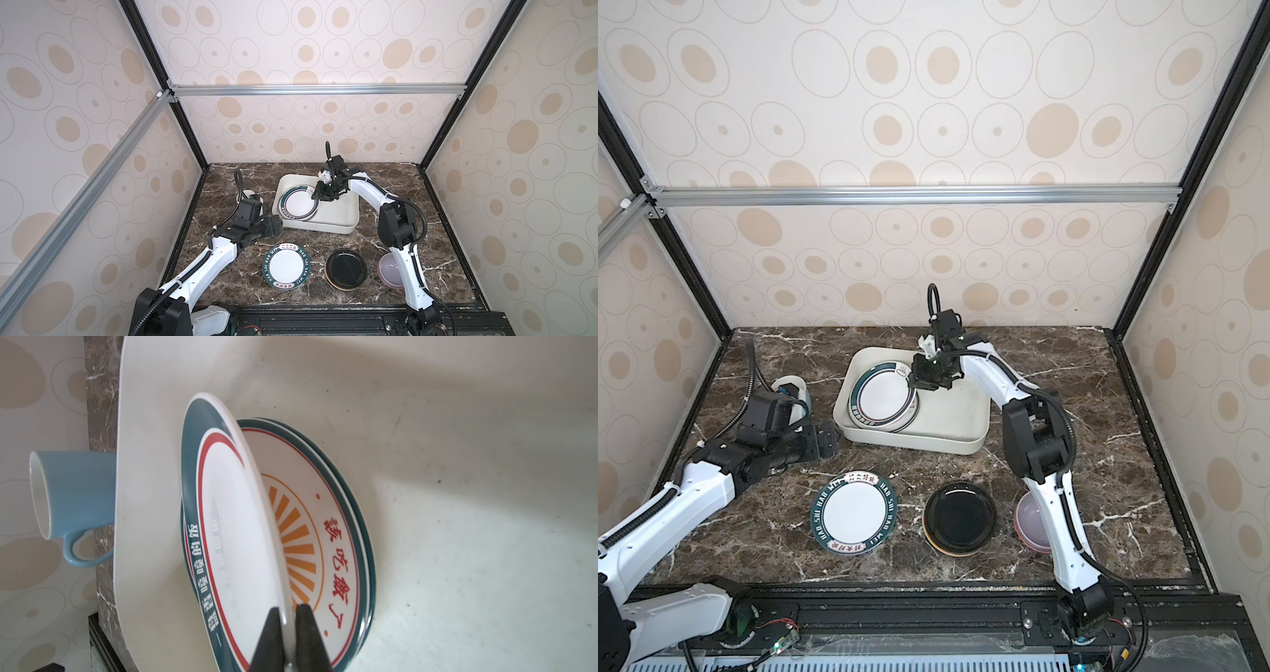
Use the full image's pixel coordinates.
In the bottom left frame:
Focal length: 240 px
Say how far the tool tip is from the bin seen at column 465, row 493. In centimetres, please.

9.6

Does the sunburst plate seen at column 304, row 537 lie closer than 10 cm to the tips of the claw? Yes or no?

Yes.

